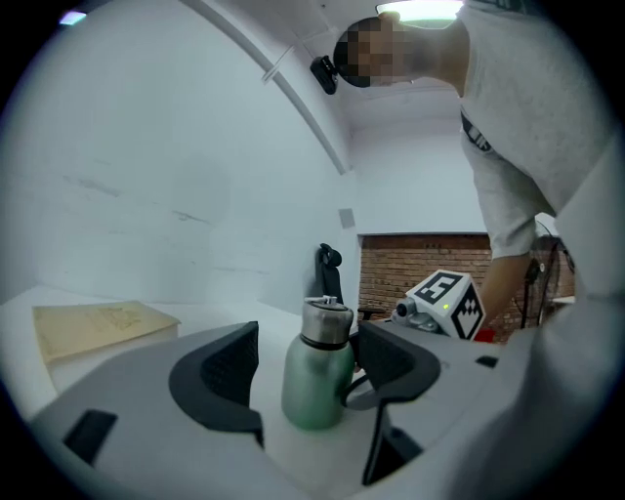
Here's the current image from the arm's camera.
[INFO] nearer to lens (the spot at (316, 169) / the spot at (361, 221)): spot at (316, 169)
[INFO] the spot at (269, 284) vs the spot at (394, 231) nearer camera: spot at (269, 284)
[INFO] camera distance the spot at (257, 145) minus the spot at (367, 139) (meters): -1.25
